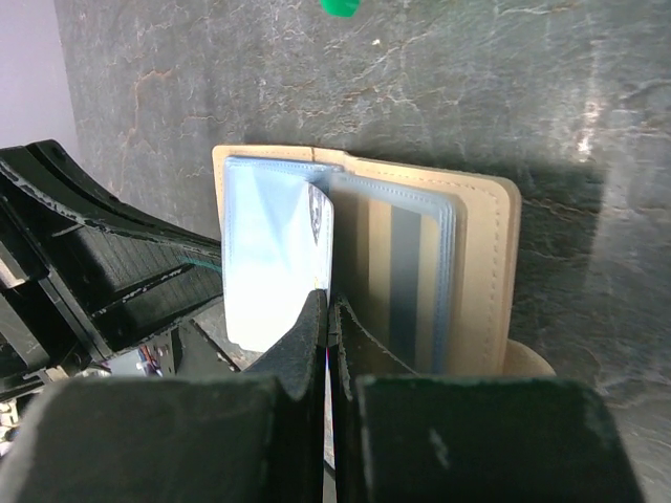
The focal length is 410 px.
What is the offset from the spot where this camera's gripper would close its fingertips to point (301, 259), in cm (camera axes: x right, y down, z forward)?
(-1.1, -1.5, 1.9)

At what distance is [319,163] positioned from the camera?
0.158 meters

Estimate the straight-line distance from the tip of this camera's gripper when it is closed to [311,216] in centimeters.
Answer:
3.3

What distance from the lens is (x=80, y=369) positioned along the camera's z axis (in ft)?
0.595

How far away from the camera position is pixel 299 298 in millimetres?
175

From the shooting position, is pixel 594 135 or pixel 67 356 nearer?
pixel 594 135

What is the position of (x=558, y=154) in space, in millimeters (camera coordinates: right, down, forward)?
(55, -24, 99)

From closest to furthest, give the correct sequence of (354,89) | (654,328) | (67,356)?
(654,328)
(354,89)
(67,356)

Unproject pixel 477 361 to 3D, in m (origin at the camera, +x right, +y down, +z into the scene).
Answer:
(0.038, 0.029, 0.109)

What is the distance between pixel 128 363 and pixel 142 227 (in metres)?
0.347

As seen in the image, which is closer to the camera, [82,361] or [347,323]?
[347,323]

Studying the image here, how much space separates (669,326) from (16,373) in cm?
23.1

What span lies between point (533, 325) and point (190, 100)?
8.99 inches

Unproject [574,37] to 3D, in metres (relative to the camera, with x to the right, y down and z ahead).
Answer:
(0.054, -0.049, 0.092)

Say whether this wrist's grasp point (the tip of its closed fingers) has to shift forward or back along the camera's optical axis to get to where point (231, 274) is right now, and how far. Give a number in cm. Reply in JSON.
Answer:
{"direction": "forward", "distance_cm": 4.5}

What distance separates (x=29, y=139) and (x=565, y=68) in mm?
659

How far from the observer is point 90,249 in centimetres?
18.5

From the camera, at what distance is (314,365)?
0.084 m

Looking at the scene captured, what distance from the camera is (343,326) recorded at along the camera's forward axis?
0.108 m

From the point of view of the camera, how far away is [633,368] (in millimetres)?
96

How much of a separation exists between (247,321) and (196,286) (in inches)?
1.24

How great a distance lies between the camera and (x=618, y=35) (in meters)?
0.086

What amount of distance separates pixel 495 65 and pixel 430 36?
2.4 centimetres

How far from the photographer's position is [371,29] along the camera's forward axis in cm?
13.5

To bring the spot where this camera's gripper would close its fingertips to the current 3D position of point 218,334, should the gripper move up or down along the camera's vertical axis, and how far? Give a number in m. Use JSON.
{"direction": "down", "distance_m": 0.041}

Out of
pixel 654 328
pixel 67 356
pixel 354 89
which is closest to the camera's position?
pixel 654 328

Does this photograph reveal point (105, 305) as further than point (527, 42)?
Yes
